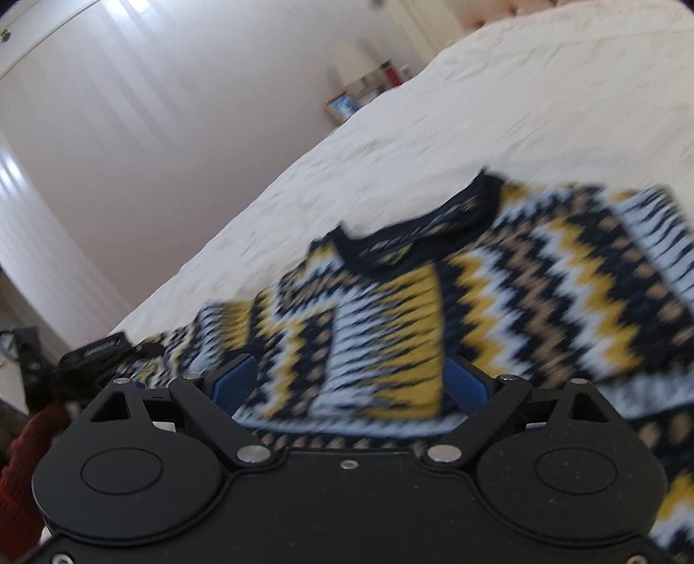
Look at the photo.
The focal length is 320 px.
Seen from the camera, the surface at <191, 183> lies at a depth of 118cm.
The 3D distance between the sweater at <498, 295> and the surface at <325, 86> comes to 156cm.
The surface at <325, 86> appears at a camera distance of 136cm.
